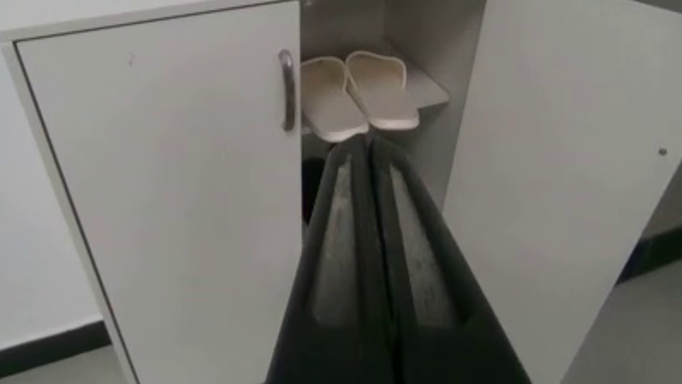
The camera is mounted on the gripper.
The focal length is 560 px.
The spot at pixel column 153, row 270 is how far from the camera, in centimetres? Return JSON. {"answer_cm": 73.5}
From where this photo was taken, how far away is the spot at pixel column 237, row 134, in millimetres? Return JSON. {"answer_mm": 659}
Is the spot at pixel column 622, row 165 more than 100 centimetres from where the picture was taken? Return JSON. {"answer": false}
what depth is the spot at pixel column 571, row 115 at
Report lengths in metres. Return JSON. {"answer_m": 0.729}
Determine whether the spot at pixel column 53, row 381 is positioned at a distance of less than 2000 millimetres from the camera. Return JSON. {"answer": true}
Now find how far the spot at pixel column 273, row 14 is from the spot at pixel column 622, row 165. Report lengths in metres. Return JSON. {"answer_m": 0.470}
